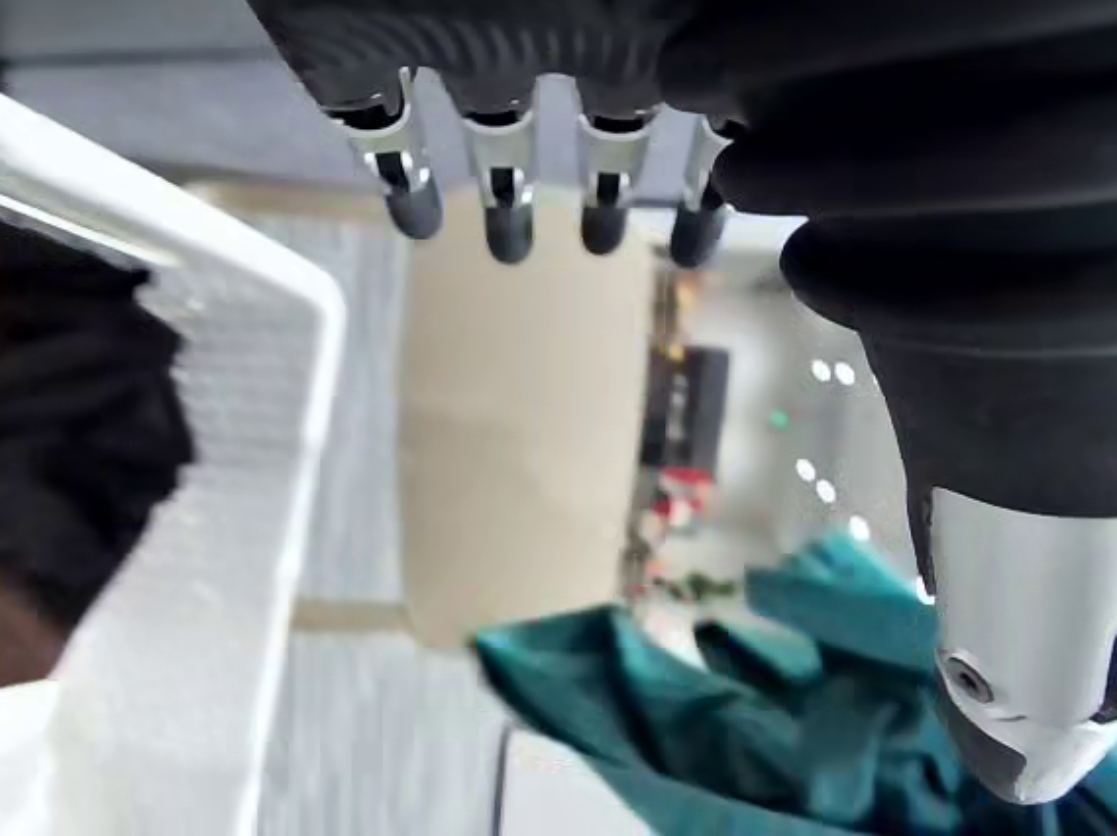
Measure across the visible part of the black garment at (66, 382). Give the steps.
Real size ≈ 13.7 cm
Edge pixels: (12, 583), (100, 261)
Size in pixels = √((100 − 12)² + (583 − 261)²) = 334 px
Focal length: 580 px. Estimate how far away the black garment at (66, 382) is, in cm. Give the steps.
Distance from the camera = focal length × real size ÷ size in pixels = 580 × 13.7 ÷ 334 = 23.8 cm
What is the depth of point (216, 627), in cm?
33.7
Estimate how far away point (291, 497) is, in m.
0.334
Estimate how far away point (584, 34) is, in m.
0.076
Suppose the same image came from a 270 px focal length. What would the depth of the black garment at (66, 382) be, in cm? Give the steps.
Distance from the camera = focal length × real size ÷ size in pixels = 270 × 13.7 ÷ 334 = 11.1 cm
